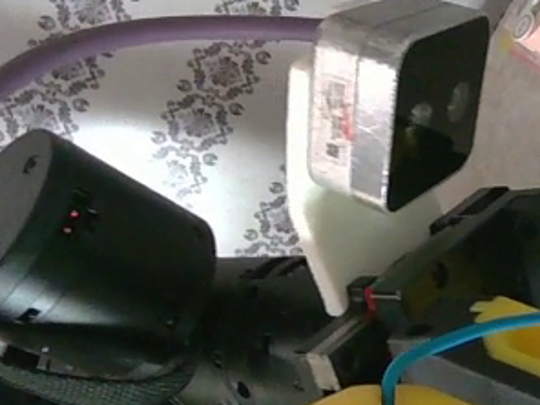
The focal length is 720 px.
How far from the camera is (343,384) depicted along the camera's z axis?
0.537ft

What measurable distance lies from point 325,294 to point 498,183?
417 millimetres

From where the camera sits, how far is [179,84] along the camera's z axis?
28.18 inches

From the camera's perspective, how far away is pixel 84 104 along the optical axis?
712mm

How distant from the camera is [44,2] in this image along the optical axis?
670 millimetres

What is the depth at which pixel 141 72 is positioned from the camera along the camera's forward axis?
0.71 m

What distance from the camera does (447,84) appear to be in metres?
0.17

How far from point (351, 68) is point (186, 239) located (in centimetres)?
8.5

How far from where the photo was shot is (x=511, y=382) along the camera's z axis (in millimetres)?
129

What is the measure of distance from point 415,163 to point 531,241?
1.94 inches

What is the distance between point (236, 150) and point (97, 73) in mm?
153

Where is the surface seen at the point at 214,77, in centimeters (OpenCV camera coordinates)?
(-5.3, -12.4, 71.8)

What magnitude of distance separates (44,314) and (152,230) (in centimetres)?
3.5

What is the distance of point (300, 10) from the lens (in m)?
0.70

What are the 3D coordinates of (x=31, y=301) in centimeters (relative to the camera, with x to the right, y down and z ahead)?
(-5.8, 2.4, 19.1)

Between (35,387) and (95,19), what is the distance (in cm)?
51.7

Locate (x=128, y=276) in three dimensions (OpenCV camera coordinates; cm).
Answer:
(-3.7, 1.9, 20.2)

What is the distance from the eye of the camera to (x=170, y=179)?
754 millimetres
